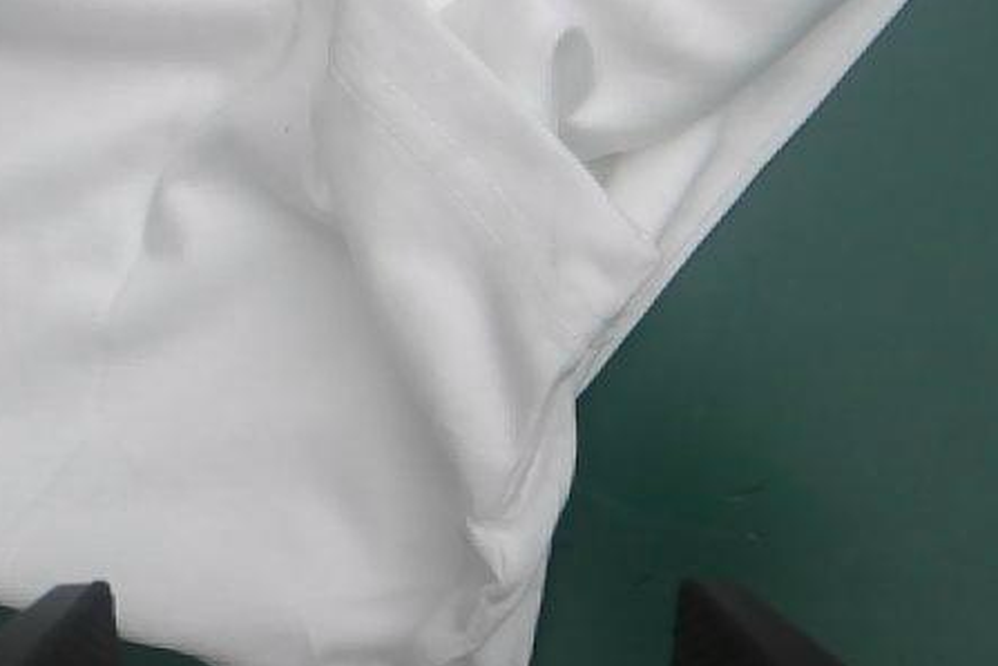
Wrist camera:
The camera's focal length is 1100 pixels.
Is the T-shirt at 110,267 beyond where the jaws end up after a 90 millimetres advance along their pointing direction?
yes

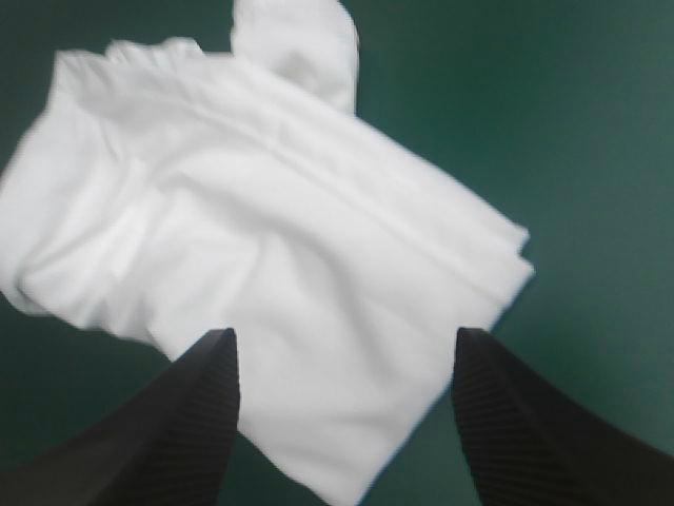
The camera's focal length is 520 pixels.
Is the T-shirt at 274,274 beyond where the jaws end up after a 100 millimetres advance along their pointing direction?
yes

